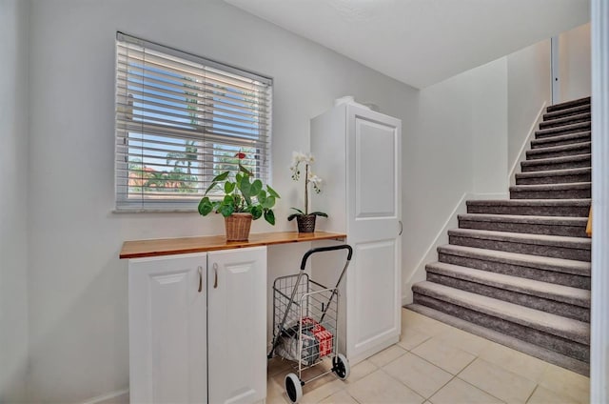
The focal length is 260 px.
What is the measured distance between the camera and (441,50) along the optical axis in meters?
2.31

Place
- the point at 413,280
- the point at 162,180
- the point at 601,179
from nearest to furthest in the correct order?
the point at 601,179 < the point at 162,180 < the point at 413,280

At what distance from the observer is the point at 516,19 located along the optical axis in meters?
1.92

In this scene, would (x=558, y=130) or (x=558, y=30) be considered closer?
(x=558, y=30)

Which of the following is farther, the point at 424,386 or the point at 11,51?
the point at 424,386

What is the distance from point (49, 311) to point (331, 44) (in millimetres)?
2664

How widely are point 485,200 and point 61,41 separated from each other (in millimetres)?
4439

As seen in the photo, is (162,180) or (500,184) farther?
(500,184)

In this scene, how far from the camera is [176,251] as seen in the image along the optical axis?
1236 millimetres

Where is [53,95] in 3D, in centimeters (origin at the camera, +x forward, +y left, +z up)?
(136, 130, 55)

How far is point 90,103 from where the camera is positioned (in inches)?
56.7

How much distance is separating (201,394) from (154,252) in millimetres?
767

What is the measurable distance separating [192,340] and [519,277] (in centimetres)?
302

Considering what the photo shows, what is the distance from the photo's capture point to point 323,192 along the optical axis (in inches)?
81.7

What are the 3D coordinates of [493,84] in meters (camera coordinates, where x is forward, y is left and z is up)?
(3.82, -2.76, 1.72)

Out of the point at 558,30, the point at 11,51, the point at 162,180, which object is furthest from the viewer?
the point at 558,30

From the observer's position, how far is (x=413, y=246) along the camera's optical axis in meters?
3.08

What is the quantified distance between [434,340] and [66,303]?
103 inches

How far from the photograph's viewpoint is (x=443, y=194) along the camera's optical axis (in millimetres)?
3412

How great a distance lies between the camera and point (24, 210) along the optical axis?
1280mm

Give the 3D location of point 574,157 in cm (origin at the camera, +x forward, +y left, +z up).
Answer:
(332, -343, 56)

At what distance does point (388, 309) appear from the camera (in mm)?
2152

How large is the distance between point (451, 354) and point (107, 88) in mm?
2959
